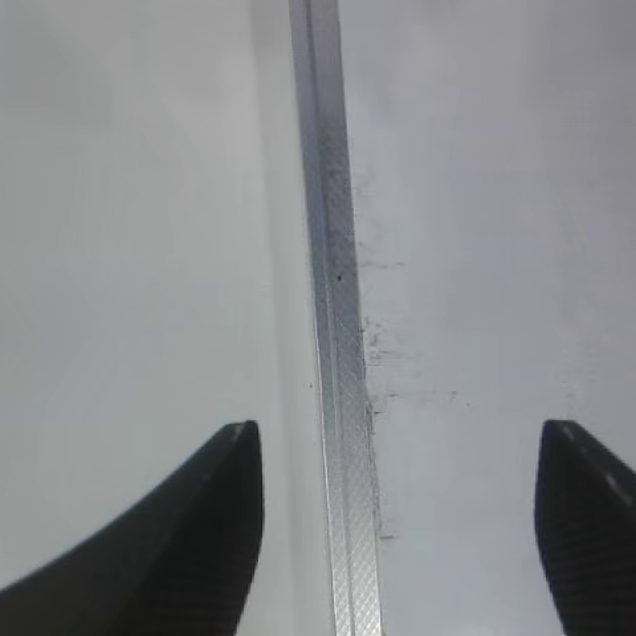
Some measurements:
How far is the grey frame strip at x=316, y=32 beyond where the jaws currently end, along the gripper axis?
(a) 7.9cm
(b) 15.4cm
b
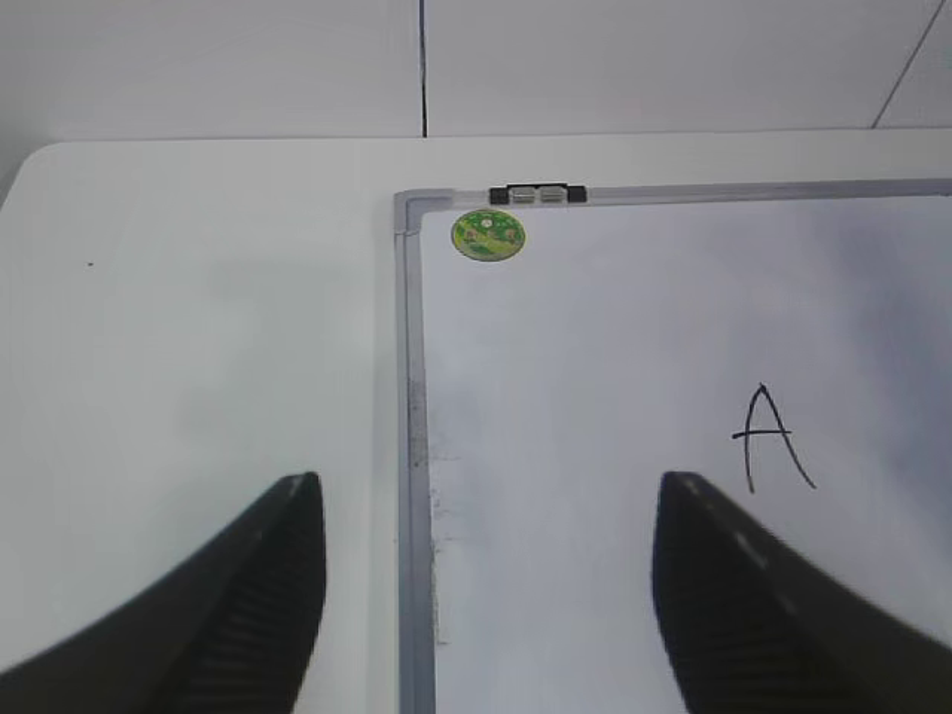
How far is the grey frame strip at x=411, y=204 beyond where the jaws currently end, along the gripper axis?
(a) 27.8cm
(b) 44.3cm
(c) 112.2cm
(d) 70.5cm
b
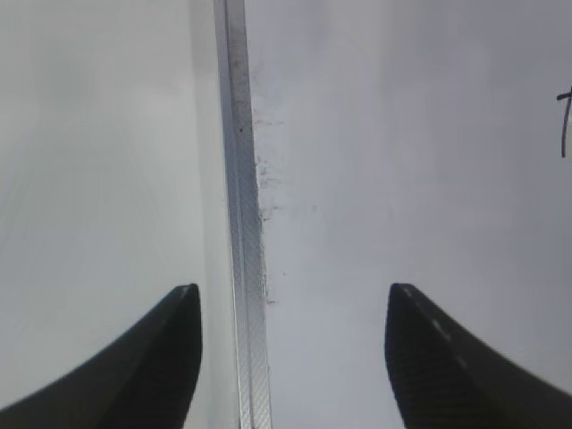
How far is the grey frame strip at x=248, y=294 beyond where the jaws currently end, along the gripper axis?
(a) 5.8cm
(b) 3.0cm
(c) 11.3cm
c
